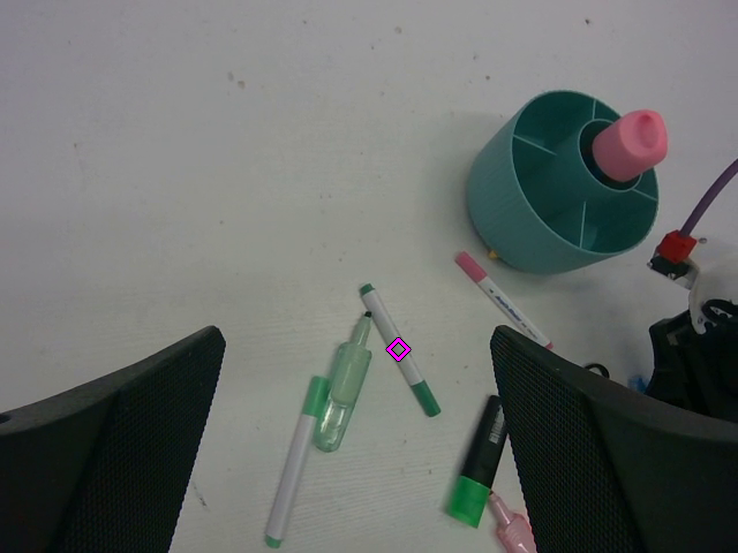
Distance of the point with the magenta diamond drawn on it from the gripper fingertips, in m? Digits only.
0.232

